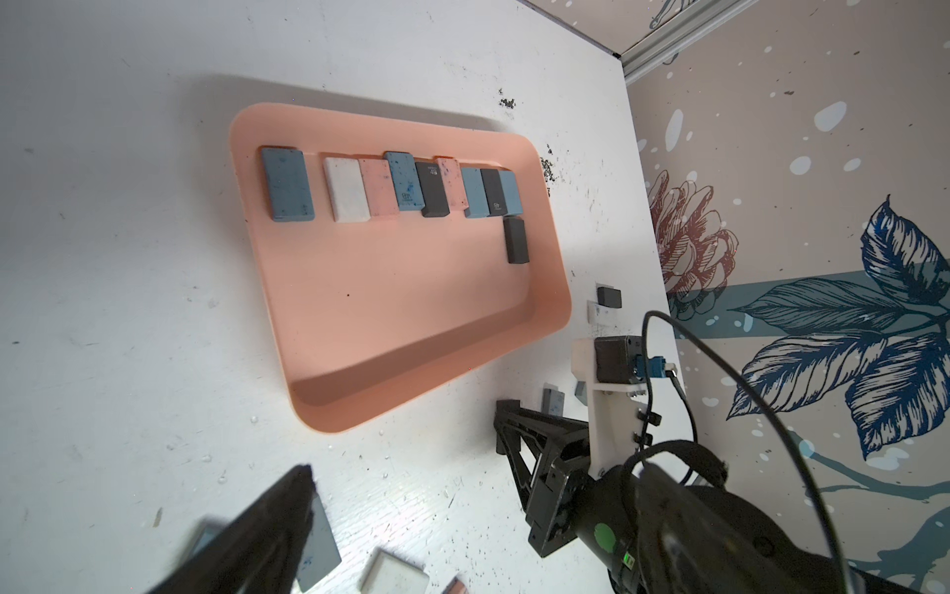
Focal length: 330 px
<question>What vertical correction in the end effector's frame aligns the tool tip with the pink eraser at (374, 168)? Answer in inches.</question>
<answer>The up/down offset of the pink eraser at (374, 168) from the tool axis, in the gripper frame, is 2.0 in up.</answer>
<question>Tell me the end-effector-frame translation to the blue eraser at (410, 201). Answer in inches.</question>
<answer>Move the gripper 2.0 in left, 1.0 in up and 8.5 in forward.</answer>
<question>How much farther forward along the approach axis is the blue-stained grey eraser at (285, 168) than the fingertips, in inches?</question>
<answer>Estimated 6.7 in.</answer>
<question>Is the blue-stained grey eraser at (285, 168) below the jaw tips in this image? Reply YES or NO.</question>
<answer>NO.</answer>
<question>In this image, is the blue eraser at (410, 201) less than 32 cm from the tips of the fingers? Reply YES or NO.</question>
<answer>YES</answer>
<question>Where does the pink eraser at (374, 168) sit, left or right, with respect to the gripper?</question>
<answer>Left, that's it.</answer>
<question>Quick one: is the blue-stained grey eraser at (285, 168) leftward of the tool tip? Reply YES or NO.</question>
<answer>YES</answer>
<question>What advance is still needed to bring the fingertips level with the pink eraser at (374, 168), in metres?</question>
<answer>I'd say 0.213 m.</answer>
